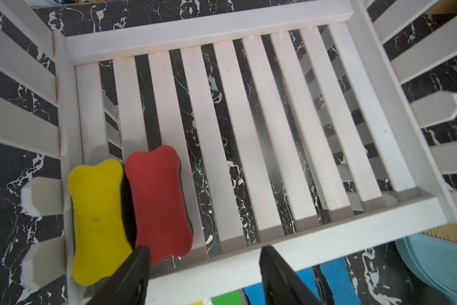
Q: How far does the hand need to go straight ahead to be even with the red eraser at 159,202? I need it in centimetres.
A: 3.2 cm
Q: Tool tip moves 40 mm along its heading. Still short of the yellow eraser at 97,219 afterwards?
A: no
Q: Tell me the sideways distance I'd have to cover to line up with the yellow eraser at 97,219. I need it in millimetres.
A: left: 71 mm
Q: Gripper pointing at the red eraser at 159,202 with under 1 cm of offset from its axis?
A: no
